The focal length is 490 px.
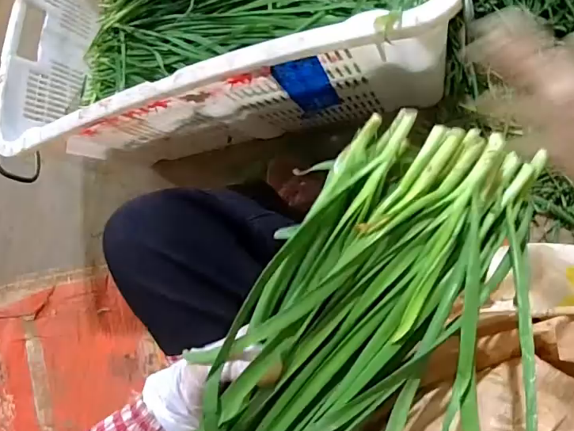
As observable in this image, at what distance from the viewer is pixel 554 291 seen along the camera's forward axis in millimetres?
401

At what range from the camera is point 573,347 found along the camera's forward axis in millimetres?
306

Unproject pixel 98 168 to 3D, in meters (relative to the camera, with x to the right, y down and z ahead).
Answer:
(-0.425, -0.119, 1.029)

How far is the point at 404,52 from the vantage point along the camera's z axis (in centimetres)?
54.2

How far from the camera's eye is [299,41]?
18.78 inches

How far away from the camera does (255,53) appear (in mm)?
495

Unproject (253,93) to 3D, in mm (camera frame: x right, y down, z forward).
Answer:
(-49, -161, 628)

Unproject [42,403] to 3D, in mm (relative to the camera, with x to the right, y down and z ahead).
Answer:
(-635, 411, 1033)

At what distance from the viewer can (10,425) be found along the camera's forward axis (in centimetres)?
108.2

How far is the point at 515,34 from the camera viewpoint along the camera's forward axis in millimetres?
313

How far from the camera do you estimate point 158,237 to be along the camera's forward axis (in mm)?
408

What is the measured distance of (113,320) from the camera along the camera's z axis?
971 millimetres
